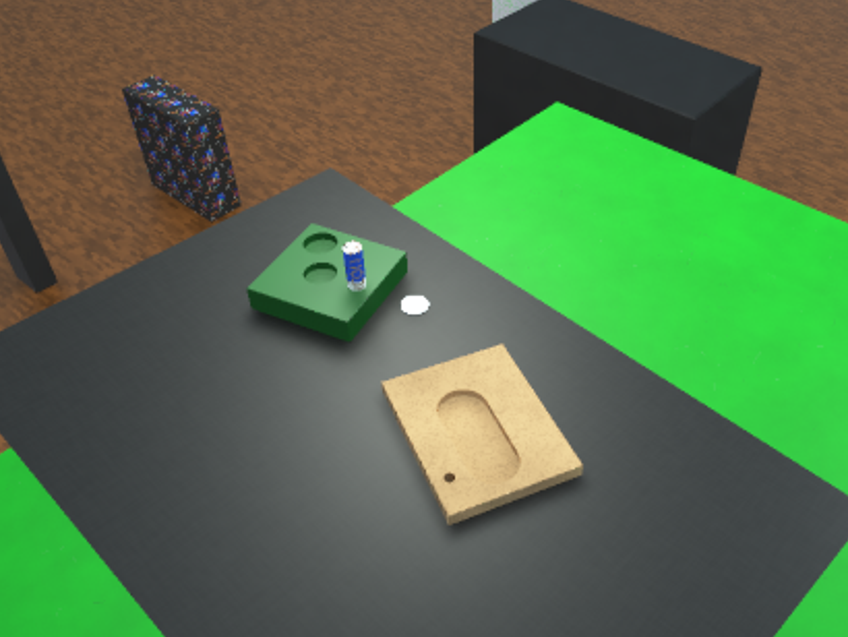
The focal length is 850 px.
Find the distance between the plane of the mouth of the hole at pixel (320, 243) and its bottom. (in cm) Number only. 0.7
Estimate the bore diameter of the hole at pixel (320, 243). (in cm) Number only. 2.8
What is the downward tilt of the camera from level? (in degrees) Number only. 43
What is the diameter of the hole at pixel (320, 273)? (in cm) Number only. 2.6
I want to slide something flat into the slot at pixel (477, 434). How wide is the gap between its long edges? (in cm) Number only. 3.6
